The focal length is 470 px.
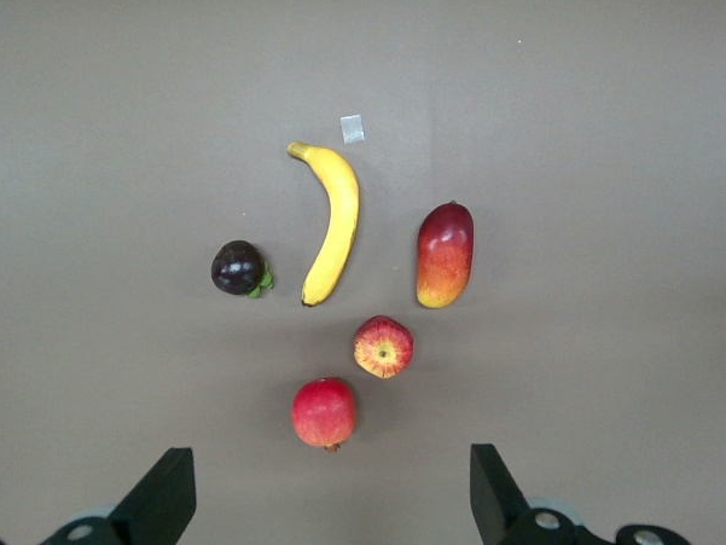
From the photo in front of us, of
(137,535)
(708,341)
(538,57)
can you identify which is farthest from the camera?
(708,341)

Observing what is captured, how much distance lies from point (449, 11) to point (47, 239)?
0.550m

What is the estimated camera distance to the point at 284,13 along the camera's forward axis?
0.534 m

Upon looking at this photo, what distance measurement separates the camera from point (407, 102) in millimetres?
546

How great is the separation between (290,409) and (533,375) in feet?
1.021

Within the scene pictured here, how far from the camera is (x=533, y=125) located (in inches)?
21.54

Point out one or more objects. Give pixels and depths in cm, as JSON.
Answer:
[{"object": "fruits", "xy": [324, 415], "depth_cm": 53.4}, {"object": "small pale scrap", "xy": [353, 129], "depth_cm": 55.2}]

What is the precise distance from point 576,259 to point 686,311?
0.510 feet

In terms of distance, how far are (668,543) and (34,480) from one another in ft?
2.478

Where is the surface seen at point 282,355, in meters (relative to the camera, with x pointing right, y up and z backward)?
(-0.102, -0.105, -0.588)

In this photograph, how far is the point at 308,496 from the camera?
0.613m

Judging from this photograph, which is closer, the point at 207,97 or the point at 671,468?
the point at 207,97

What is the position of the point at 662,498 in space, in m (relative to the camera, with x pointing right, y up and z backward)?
(0.396, -0.299, -0.607)

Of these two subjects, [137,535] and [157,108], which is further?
[157,108]

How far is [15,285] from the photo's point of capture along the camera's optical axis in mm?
579

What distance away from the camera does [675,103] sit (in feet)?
1.776

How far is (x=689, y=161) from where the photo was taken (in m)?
0.550

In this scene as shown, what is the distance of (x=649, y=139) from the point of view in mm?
547
